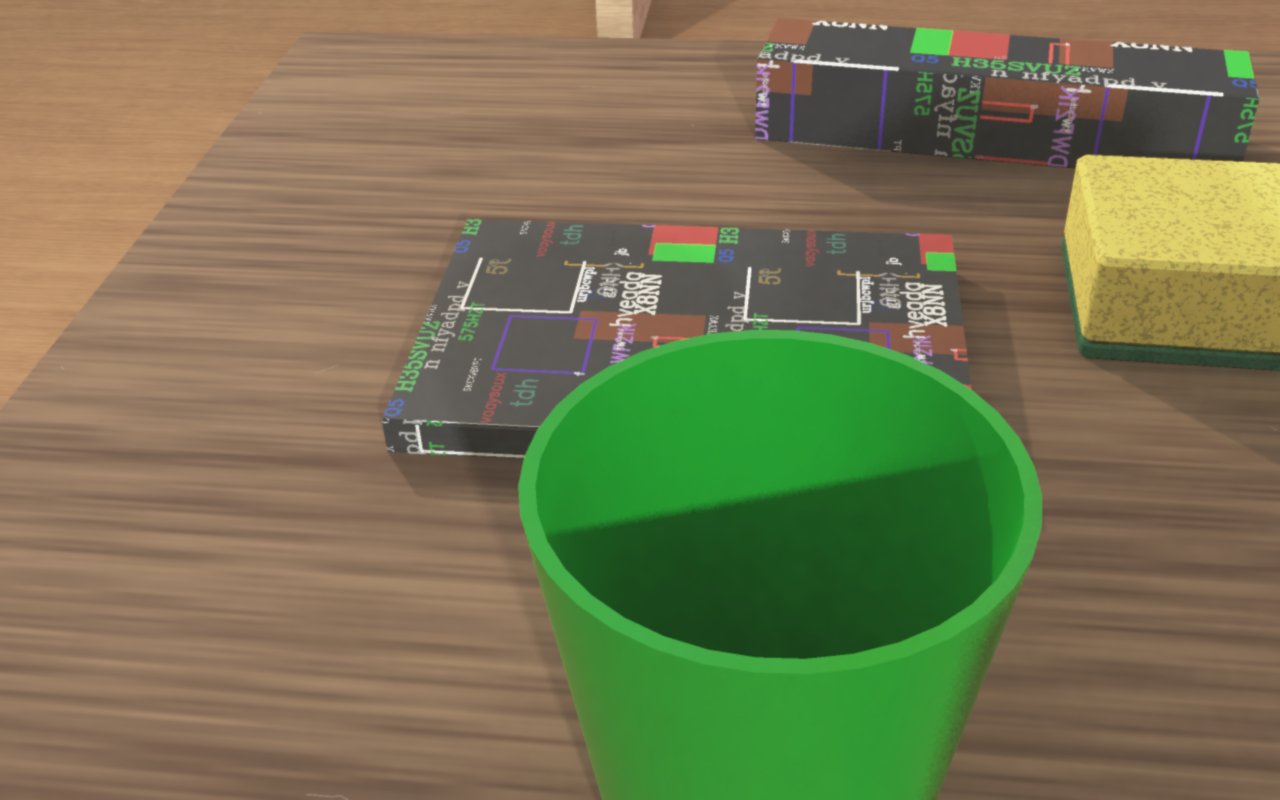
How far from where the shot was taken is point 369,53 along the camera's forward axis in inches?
26.40

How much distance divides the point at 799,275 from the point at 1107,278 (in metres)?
0.102

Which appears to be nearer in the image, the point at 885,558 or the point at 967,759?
the point at 885,558

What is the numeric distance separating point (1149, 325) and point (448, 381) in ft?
0.742

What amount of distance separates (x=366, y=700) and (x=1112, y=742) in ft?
0.603

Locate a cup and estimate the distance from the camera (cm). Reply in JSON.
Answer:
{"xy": [776, 558], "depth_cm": 30.3}

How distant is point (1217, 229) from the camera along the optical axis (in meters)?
0.440

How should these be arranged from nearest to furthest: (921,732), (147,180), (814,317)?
(921,732)
(814,317)
(147,180)

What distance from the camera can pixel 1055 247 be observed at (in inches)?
19.97

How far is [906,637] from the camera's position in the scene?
0.291 m

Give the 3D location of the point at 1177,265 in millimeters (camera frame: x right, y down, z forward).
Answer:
(168, -42, 426)

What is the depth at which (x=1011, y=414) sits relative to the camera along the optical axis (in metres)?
0.429

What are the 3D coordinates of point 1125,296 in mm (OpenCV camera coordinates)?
(155, -33, 434)

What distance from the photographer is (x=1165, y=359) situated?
0.446 m

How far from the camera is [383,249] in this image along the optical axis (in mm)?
521

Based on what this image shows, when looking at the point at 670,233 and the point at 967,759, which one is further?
the point at 670,233

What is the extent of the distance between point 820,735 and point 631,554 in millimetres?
79

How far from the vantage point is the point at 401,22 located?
294.3 centimetres
